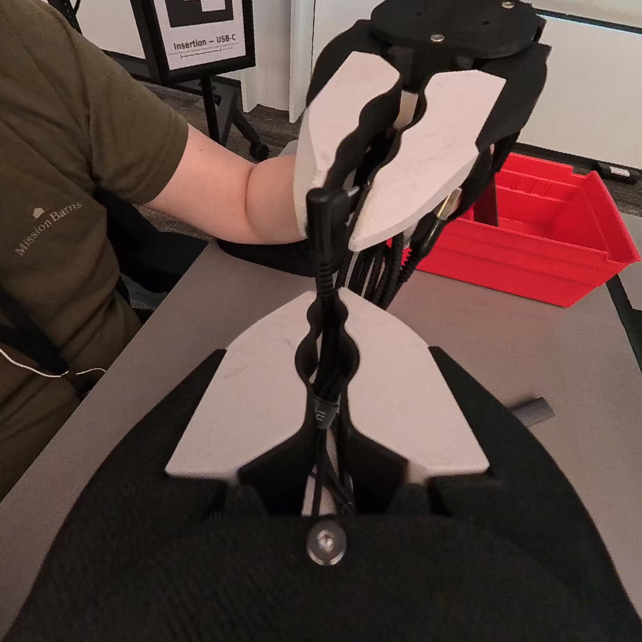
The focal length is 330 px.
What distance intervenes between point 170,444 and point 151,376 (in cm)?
30.3

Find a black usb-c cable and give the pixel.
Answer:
(323,260)

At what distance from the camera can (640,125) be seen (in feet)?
7.041

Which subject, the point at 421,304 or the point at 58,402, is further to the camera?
the point at 421,304

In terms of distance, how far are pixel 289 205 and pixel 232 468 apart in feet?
1.087

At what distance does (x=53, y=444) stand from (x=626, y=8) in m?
3.210

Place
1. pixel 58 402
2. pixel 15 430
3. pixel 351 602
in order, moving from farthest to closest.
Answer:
1. pixel 58 402
2. pixel 15 430
3. pixel 351 602

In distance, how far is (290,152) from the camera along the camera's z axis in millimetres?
670

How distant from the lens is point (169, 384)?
336 mm

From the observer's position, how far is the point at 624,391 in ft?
1.213

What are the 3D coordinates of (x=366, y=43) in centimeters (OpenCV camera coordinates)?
(2.1, -12.5, 14.4)

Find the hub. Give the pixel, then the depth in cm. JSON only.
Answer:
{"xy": [534, 409], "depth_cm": 33.9}

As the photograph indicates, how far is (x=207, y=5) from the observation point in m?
0.650

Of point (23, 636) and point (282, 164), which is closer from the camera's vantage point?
point (23, 636)

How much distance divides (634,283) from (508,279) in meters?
0.238

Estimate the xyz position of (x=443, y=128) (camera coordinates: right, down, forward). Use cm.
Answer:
(4.4, -6.9, 11.4)

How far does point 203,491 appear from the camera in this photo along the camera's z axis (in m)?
0.063

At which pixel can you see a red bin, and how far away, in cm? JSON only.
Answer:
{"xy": [534, 243], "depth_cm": 36.8}

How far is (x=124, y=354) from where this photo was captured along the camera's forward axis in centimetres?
35.3

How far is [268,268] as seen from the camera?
0.445m
